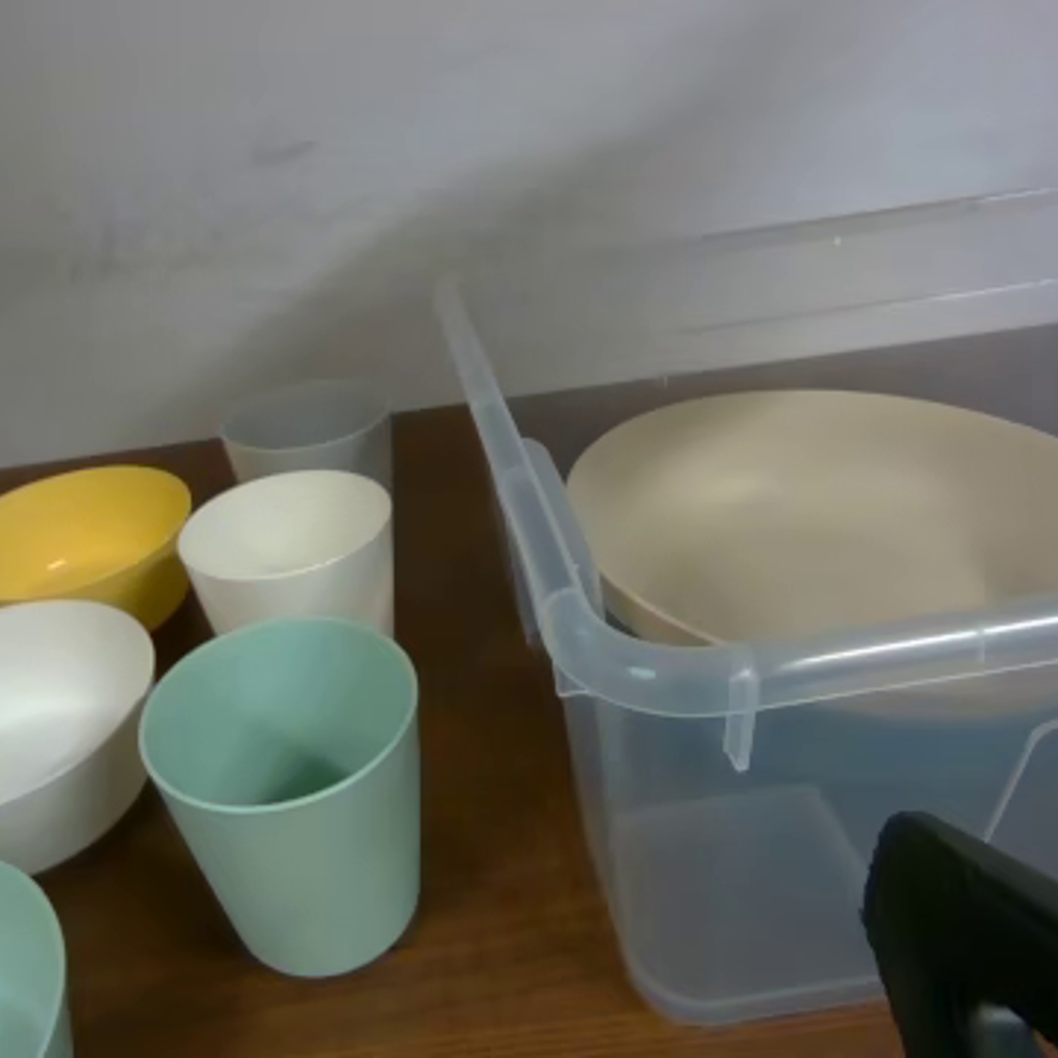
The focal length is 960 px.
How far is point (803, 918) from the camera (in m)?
0.22
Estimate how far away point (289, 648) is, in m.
0.28
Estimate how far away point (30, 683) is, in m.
0.38
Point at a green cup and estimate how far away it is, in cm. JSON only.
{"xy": [280, 724], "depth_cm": 29.5}
